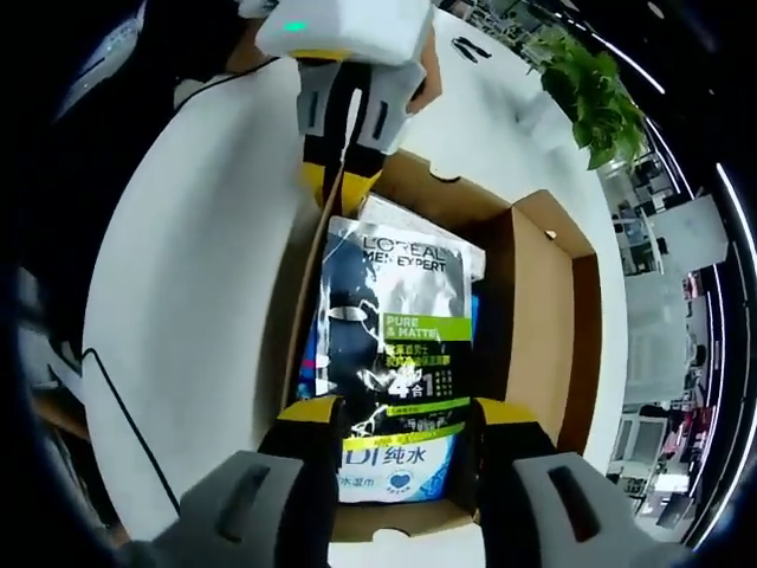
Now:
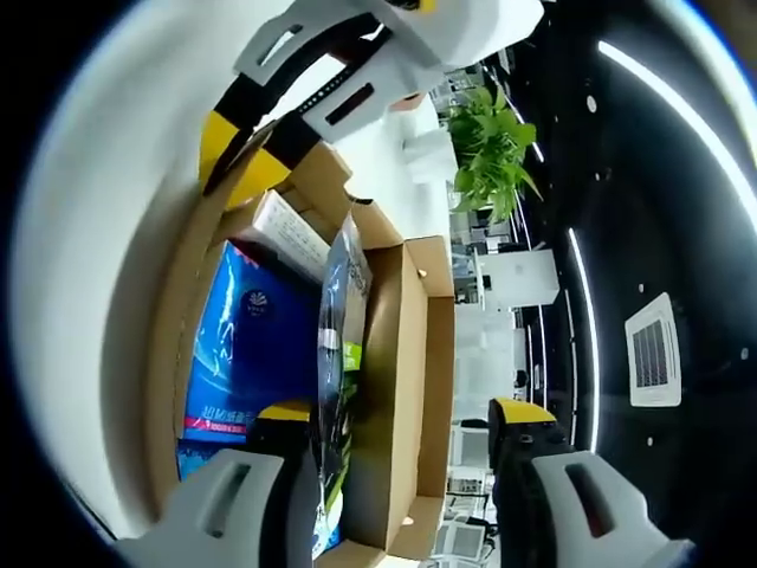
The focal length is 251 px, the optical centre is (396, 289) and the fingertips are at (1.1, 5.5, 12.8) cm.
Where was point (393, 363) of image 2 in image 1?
[510, 335]
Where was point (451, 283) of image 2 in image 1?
[587, 242]
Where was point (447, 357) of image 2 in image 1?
[596, 324]
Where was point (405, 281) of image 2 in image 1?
[519, 244]
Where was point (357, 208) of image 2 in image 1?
[451, 188]
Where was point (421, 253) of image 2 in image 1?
[539, 214]
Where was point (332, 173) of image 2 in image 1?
[416, 167]
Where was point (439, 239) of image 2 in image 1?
[544, 195]
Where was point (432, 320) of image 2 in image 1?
[578, 286]
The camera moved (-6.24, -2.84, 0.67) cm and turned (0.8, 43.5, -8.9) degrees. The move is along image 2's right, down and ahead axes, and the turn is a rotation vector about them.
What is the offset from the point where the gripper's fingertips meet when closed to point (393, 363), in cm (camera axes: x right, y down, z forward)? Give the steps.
Same point in image 1: (510, 335)
Lens distortion: too large to triangulate
Estimated depth ~ 19.0 cm
Right of the camera ~ -0.2 cm
Down from the camera ~ 5.9 cm
From the fingertips = (right, down, depth) - fingertips = (-0.2, 5.9, 19.0) - (1.1, 5.5, 12.8) = (-1.3, 0.4, 6.2) cm
Would the fingertips close on that exact spot? no
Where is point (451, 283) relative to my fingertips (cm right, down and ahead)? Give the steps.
Same point in image 1: (587, 242)
Lens distortion: too large to triangulate
Estimated depth ~ 32.5 cm
Right of the camera = (x - centre x) * depth / focal length = (451 - 396) * 32.5 / 251 = 7.1 cm
Down from the camera = (y - centre y) * depth / focal length = (283 - 289) * 32.5 / 251 = -0.8 cm
From the fingertips = (right, down, depth) - fingertips = (7.1, -0.8, 32.5) - (1.1, 5.5, 12.8) = (6.0, -6.3, 19.7) cm
Would the fingertips close on that exact spot? no
